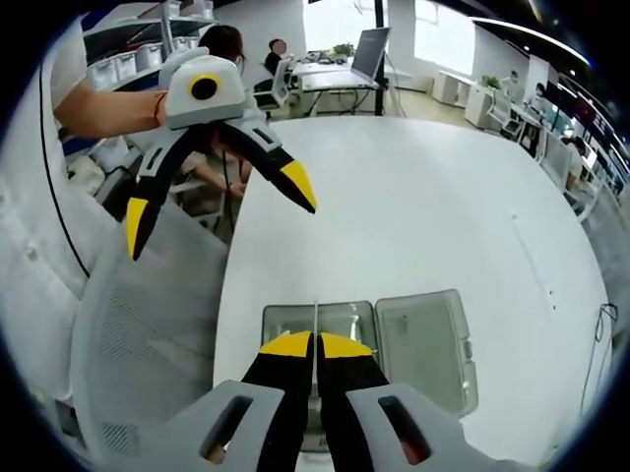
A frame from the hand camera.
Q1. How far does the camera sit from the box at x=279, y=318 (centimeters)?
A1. 21.2 cm

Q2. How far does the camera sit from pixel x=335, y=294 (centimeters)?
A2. 26.0 cm

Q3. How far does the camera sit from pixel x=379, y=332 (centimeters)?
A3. 19.3 cm

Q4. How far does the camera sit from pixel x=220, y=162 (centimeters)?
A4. 77.3 cm

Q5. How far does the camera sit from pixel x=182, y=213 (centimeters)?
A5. 24.8 cm

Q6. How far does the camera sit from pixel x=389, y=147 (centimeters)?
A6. 46.9 cm

